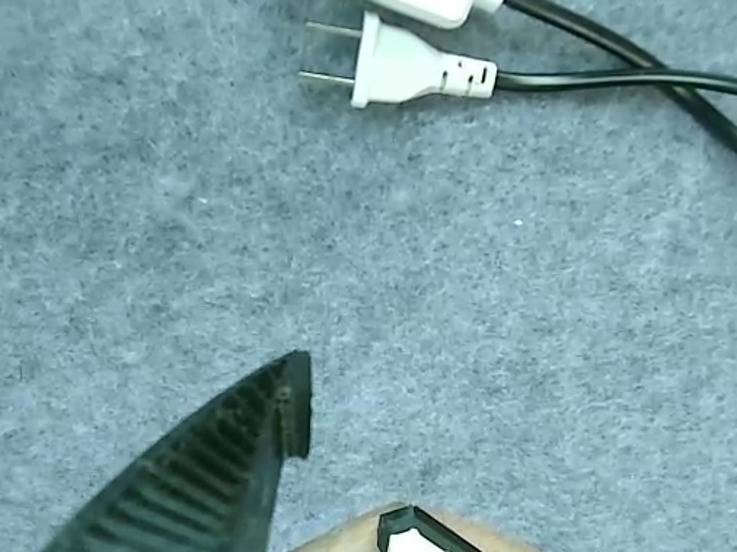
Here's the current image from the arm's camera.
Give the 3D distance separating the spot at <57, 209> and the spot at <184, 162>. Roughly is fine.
About 41 mm

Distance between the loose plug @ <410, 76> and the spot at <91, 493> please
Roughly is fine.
About 179 mm

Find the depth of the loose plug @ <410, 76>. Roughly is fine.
About 172 mm

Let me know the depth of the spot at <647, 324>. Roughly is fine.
About 210 mm

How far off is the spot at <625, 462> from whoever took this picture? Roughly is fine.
About 227 mm

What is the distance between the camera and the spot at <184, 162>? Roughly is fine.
About 190 mm

